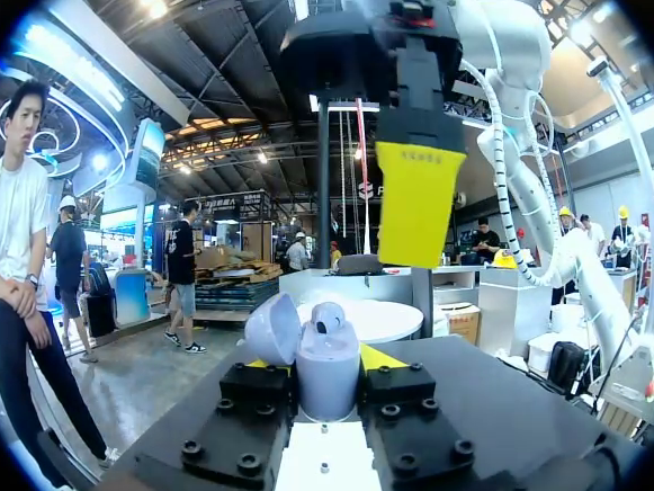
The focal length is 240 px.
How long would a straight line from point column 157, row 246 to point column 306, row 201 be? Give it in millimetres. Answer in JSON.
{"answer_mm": 4139}
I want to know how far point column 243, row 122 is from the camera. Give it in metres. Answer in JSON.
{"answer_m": 5.211}
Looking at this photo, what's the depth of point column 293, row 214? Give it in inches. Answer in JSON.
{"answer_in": 225.9}
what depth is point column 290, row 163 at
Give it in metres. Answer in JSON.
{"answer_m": 5.941}
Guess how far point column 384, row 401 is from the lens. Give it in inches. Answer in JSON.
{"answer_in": 2.8}
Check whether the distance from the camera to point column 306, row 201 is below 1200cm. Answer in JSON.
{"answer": true}
